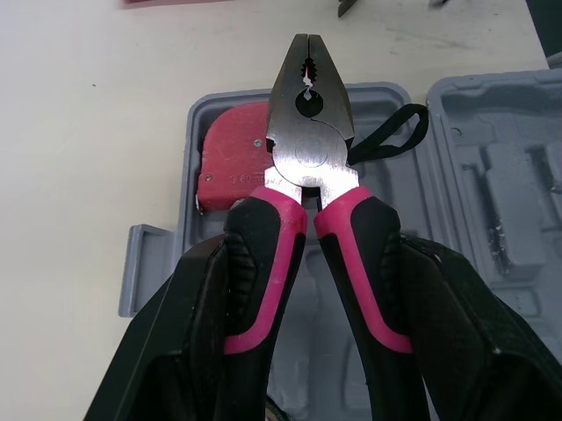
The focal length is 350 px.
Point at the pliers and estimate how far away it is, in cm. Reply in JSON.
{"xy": [311, 133], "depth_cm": 10.8}
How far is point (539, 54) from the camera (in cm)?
20.7
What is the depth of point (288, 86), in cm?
11.3
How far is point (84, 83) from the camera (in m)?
0.229
